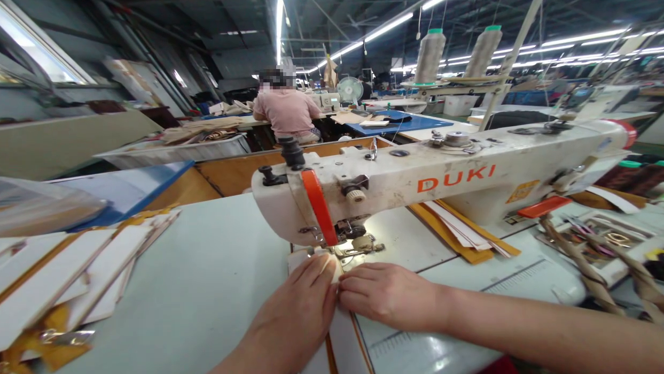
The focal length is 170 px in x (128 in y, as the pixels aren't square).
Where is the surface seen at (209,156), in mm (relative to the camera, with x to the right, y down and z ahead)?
(-778, -262, 1273)

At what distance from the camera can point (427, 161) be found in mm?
160

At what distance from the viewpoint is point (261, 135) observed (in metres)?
2.110

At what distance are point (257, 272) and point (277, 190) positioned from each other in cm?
23.8

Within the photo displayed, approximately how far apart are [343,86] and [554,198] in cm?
251.0

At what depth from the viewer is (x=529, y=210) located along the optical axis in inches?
9.11

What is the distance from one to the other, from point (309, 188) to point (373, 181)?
6.8 cm

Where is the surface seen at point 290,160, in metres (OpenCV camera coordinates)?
(-0.038, -0.034, 0.171)

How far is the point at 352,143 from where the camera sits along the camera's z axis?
1.009 metres

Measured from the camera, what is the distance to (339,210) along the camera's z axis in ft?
0.553

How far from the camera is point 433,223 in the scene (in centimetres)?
29.8

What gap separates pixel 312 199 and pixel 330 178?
1.73 inches

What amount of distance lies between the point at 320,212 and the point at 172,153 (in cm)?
152.9

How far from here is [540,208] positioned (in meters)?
0.232

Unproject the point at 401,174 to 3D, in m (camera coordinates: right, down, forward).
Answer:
(0.067, -0.016, 0.156)

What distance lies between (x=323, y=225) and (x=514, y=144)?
0.248 meters

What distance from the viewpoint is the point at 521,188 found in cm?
21.3

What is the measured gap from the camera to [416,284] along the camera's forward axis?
0.606 ft
